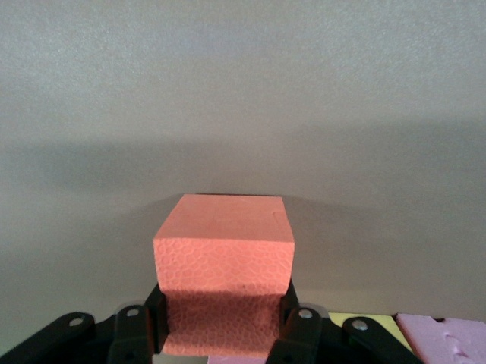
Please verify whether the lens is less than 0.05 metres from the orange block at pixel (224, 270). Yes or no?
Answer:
No.
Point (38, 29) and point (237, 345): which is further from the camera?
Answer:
Point (38, 29), by depth.
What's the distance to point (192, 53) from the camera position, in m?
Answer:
Roughly 0.163 metres from the viewpoint.
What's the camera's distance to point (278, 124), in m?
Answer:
Around 0.172 metres.
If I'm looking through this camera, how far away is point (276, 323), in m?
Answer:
Close to 0.133 metres.
